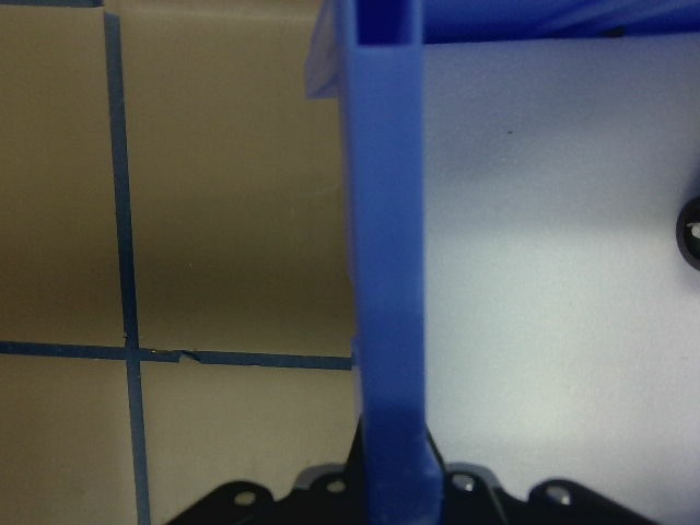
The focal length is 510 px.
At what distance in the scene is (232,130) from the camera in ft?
1.10

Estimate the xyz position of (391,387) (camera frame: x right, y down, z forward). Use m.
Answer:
(0.008, 0.028, 0.112)

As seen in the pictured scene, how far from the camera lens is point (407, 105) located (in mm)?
95

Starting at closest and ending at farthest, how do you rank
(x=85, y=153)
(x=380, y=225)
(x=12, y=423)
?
1. (x=380, y=225)
2. (x=85, y=153)
3. (x=12, y=423)

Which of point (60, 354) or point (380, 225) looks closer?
point (380, 225)

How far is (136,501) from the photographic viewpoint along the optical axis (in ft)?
1.31

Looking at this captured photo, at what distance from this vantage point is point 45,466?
39.4 centimetres

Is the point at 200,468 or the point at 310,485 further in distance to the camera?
the point at 200,468

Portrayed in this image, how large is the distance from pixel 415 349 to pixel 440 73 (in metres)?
0.21

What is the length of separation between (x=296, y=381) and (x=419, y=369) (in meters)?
0.28

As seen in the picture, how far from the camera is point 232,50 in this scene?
0.33 meters

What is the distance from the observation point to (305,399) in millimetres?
380

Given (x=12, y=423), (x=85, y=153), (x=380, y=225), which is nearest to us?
(x=380, y=225)

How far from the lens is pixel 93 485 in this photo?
0.40 m

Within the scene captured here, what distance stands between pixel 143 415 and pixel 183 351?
0.202ft

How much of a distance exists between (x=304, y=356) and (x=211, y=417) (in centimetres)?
8.7

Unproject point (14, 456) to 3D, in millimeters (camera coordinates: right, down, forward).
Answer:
(-265, 152, 392)

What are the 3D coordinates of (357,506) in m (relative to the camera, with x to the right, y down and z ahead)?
(0.001, 0.054, 0.111)

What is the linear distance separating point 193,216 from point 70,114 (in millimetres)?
102

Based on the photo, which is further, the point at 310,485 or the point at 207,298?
the point at 207,298

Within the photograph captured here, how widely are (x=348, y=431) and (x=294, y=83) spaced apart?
0.25 metres

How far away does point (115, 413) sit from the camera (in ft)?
1.26

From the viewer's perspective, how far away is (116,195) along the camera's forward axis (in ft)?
1.14
